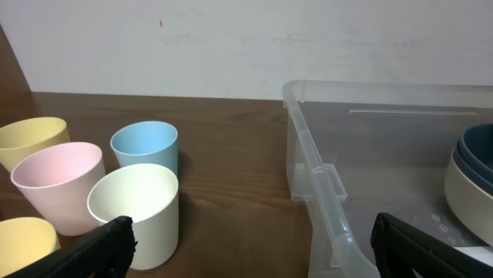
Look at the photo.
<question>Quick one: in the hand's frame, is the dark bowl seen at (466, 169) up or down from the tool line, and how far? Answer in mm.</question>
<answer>74 millimetres down</answer>
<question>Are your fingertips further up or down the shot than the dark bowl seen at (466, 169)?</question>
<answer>down</answer>
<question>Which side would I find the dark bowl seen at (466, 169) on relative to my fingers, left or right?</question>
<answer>right</answer>
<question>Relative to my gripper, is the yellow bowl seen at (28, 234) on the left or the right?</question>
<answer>left</answer>
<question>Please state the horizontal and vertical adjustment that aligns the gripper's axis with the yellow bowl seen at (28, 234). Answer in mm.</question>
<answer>178 millimetres left / 85 millimetres down</answer>
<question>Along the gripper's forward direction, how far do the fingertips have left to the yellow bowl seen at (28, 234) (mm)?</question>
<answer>75 millimetres</answer>
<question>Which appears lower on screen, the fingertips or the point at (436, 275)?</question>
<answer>the point at (436, 275)</answer>
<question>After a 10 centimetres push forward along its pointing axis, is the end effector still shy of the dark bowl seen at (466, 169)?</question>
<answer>yep</answer>
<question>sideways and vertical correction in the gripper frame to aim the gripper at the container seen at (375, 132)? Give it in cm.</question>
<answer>18.1 centimetres right / 7.5 centimetres down</answer>
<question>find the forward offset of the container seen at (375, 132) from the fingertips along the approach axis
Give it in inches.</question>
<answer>10.0 inches</answer>
